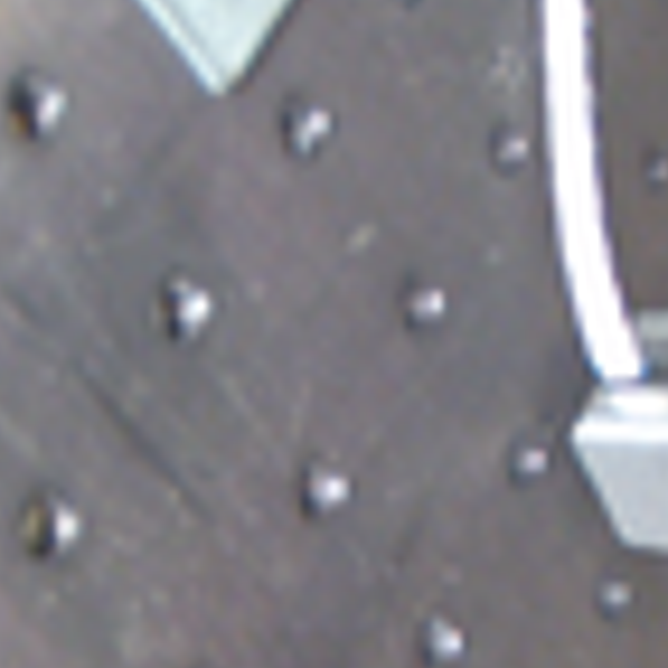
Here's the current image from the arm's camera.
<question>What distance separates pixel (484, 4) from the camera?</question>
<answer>about 5.6 inches</answer>
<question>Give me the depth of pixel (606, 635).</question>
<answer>about 5.8 inches</answer>
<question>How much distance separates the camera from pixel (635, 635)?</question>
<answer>about 6.0 inches</answer>
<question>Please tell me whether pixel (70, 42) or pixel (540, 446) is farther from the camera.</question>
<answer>pixel (540, 446)</answer>
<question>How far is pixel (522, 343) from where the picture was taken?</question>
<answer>about 5.6 inches</answer>
